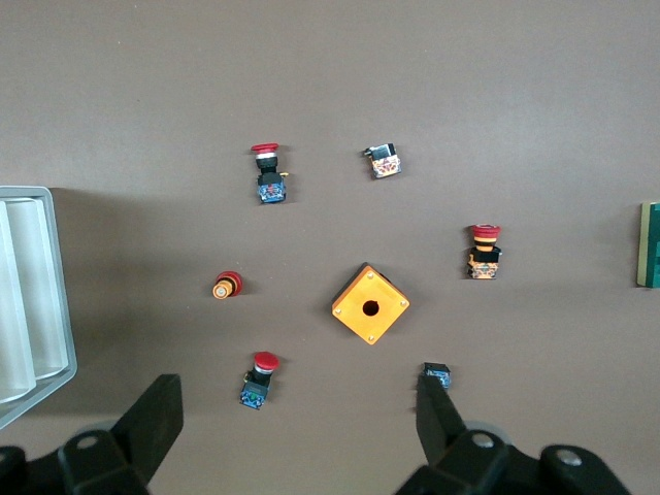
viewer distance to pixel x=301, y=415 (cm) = 62.3
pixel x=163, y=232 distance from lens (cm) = 57.5
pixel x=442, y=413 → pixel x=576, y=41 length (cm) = 60.2
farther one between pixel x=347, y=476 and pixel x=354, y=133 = pixel x=347, y=476
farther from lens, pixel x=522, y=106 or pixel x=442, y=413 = pixel x=522, y=106
